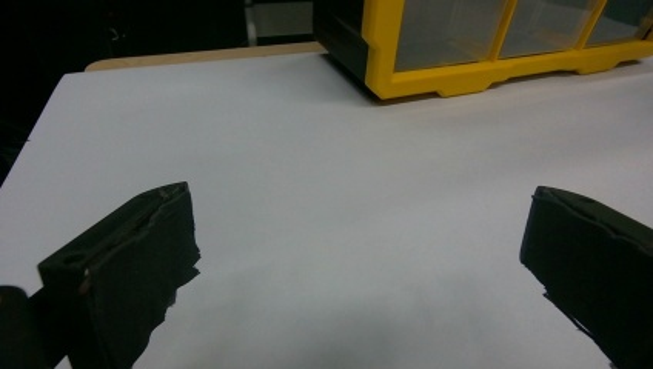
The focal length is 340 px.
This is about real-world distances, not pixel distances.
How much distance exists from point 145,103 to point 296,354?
250 millimetres

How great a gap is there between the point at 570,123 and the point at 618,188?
8.8 centimetres

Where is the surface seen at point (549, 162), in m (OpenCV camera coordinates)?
(0.162, -0.016, 0.242)

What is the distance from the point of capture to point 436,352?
0.444ft

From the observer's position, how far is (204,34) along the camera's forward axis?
4.365 ft

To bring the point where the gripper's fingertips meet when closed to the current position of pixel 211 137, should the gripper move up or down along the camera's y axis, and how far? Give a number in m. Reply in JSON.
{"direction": "up", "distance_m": 0.043}

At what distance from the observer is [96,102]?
0.28m

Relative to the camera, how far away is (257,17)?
139.1 centimetres

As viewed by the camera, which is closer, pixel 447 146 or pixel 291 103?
pixel 447 146

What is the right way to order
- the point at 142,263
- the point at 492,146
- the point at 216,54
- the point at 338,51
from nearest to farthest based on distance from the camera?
the point at 142,263 → the point at 492,146 → the point at 338,51 → the point at 216,54

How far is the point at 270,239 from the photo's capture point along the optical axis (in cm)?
17.7

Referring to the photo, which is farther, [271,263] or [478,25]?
[478,25]

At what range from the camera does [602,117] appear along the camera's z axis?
29.8cm

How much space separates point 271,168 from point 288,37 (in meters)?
1.41

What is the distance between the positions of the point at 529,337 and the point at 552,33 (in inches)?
12.84

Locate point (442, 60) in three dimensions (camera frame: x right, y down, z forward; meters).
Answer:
(0.106, -0.114, 0.305)

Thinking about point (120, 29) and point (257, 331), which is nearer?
point (257, 331)

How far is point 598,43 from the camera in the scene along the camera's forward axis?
0.37 m

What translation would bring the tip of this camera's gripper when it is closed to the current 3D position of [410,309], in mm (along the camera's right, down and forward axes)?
(28, 49, 36)

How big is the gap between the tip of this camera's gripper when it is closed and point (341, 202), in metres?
0.09

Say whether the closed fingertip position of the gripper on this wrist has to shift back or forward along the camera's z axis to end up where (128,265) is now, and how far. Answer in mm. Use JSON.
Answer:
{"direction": "back", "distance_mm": 50}

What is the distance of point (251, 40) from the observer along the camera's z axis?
4.667 ft

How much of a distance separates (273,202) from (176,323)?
8.3cm

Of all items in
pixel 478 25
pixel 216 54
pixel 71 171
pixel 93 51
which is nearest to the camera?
pixel 71 171

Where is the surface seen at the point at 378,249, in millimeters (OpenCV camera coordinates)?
(27, 34, 175)

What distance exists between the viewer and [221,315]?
0.14 metres

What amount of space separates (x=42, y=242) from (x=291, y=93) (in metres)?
0.21
